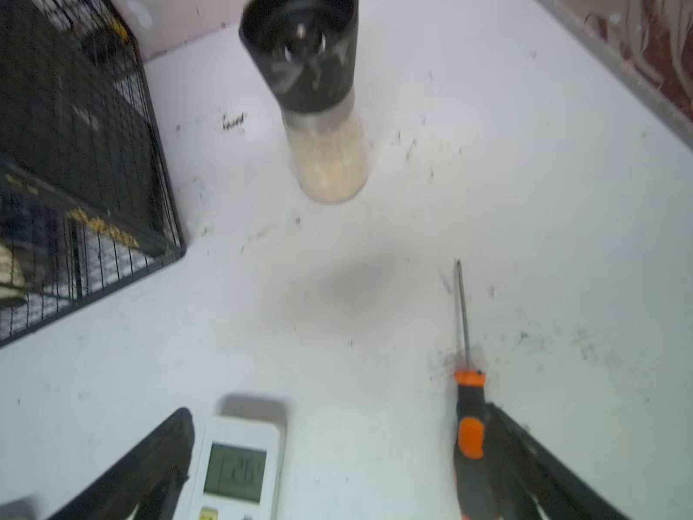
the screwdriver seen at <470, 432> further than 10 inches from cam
Nope

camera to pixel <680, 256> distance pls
~8.3 inches

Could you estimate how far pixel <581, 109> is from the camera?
~10.0 inches

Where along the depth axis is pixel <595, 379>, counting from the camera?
~7.6 inches

